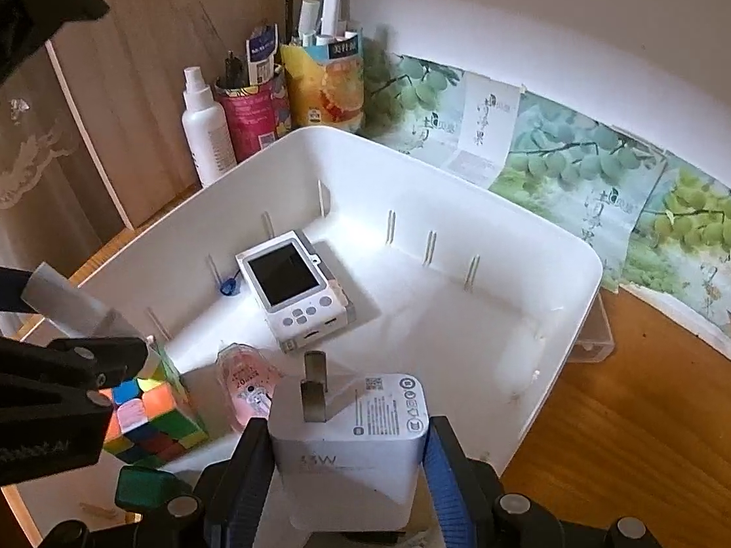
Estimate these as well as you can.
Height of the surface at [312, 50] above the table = 12 centimetres.
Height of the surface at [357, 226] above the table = 0 centimetres.
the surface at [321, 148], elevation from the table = 7 centimetres.
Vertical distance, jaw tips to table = 11 centimetres.
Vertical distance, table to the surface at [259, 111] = 7 centimetres.
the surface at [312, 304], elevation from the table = 2 centimetres.
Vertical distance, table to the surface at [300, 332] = 2 centimetres.
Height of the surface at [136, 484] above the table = 4 centimetres.
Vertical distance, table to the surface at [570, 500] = 0 centimetres.
